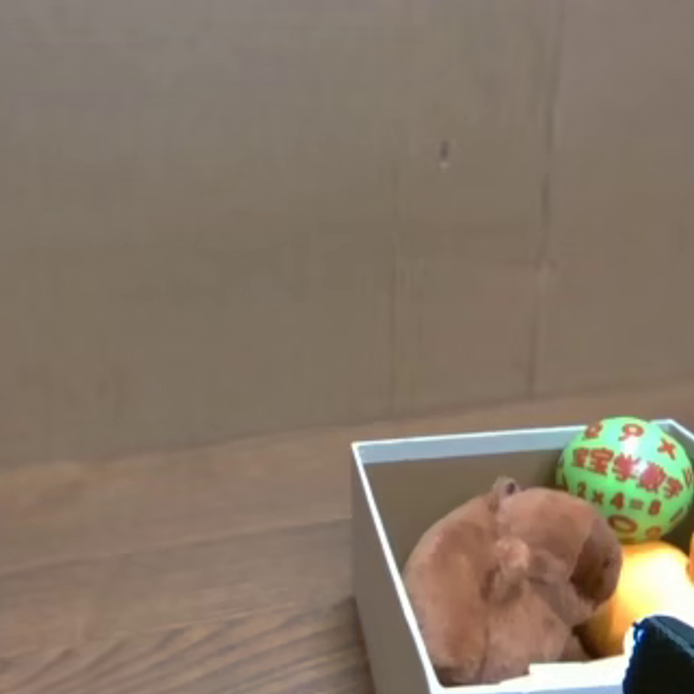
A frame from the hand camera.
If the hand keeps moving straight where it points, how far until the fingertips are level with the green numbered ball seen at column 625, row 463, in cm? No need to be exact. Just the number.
22
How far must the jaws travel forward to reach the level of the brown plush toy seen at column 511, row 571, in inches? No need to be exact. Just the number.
7
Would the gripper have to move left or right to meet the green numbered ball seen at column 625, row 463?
right
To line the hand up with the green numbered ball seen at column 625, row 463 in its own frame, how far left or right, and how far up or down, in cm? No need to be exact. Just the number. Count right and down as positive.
17, 11
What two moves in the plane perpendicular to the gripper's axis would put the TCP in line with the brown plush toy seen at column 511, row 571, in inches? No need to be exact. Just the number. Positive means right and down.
4, 5
